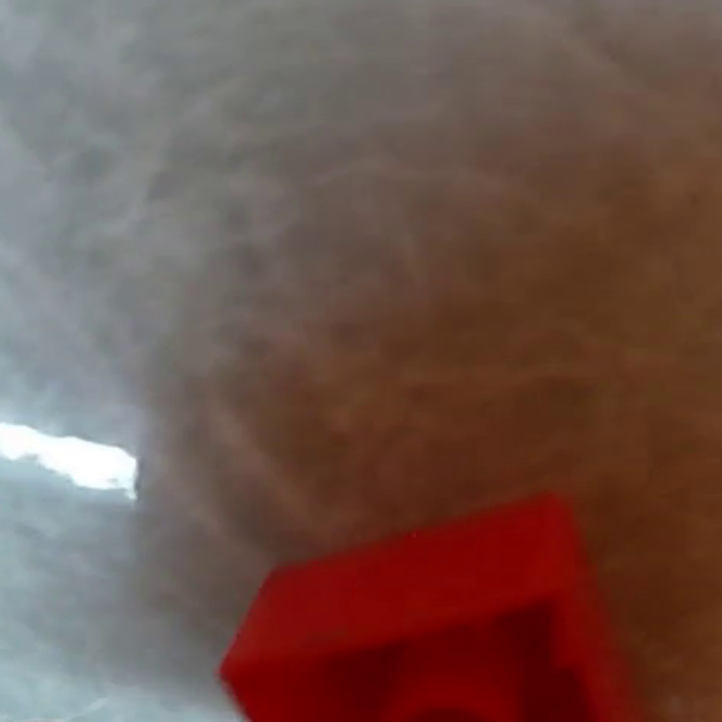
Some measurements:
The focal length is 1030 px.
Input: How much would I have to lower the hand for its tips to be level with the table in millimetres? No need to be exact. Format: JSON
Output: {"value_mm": 17}
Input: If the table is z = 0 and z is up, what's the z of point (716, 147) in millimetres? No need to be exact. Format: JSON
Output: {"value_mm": 0}
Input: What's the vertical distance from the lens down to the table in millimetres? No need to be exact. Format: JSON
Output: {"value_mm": 95}
